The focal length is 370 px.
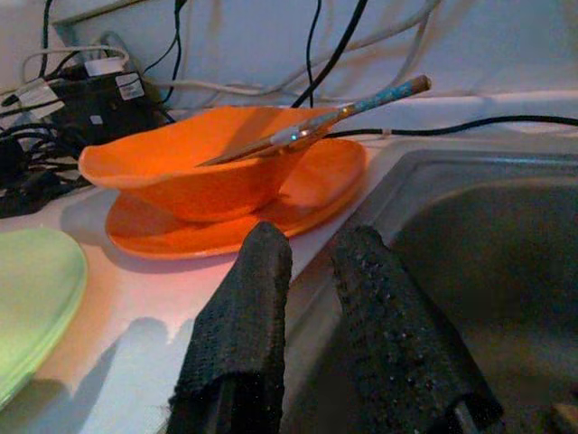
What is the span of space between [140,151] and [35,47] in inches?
18.03

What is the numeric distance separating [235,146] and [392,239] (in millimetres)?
183

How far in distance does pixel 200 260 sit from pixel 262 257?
0.167 metres

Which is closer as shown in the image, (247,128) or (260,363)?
(260,363)

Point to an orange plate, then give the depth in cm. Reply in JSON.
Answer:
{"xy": [227, 236], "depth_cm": 25.0}

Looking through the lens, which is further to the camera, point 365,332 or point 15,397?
point 15,397

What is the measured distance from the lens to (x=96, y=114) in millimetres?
505

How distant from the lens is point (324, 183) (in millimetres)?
290

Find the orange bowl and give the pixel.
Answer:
[181,172]

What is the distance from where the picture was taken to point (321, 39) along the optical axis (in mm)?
387

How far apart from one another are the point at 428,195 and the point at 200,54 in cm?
37.8

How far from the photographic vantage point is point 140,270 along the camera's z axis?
242 millimetres

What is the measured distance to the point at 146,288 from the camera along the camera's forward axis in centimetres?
22.2

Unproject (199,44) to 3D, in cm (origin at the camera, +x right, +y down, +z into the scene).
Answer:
(-12.0, -22.9, 48.9)

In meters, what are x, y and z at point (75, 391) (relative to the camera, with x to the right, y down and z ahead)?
(-0.095, 0.079, 0.162)

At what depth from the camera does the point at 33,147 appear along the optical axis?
0.447 metres

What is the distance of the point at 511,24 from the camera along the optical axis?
308 millimetres

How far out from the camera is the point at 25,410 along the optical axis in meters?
0.157

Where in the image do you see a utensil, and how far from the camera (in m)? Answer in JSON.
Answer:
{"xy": [324, 117], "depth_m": 0.220}

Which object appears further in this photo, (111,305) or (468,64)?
(468,64)
